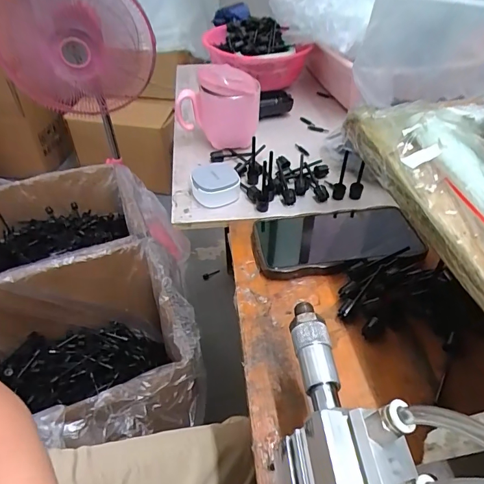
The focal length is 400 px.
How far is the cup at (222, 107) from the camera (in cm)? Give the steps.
Opposite edges: (174, 107), (259, 107)
Physical size ~ 11.5 cm
Apparent size = 259 - 174 = 85 px
Depth = focal length * physical size / apparent size = 400 * 11.5 / 85 = 54.1 cm
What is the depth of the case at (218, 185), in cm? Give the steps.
Opposite edges: (191, 185), (240, 185)
Physical size ~ 5.8 cm
Apparent size = 240 - 191 = 49 px
Depth = focal length * physical size / apparent size = 400 * 5.8 / 49 = 47.3 cm
